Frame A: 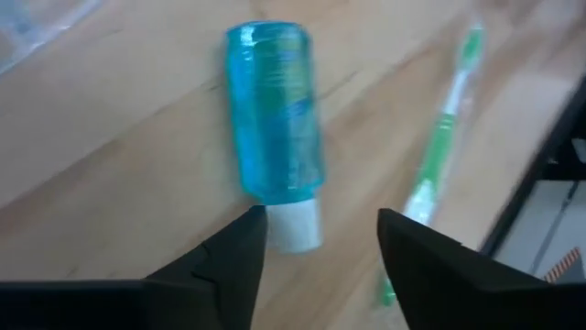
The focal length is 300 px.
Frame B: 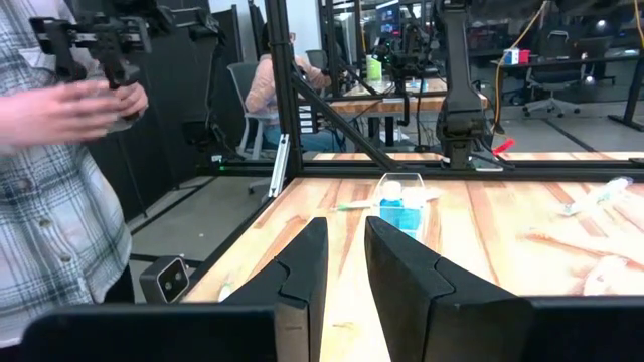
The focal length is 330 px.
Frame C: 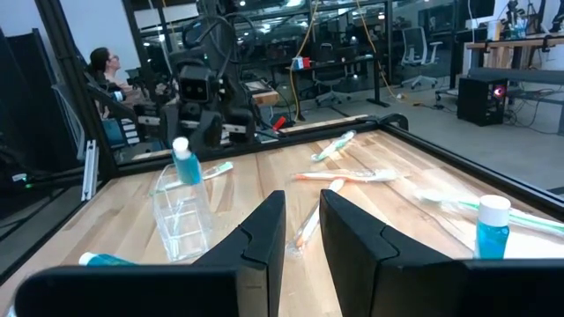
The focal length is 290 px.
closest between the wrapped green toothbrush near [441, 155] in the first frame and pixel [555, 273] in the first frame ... The wrapped green toothbrush near [441, 155] in the first frame.
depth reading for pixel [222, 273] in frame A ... 6 cm.
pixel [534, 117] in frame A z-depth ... 25 cm.
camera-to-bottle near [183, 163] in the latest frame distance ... 37 cm.
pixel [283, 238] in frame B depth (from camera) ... 53 cm.
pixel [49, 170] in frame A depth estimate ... 9 cm.
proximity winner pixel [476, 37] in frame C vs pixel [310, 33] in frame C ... Pixel [476, 37] in frame C.
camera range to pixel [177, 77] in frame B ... 302 cm.
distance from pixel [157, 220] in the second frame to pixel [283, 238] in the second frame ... 237 cm.
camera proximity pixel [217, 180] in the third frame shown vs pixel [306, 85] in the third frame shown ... Pixel [217, 180] in the third frame shown.
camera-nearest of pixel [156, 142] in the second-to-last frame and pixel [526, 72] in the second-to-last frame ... Pixel [156, 142] in the second-to-last frame.
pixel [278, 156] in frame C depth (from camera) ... 71 cm.
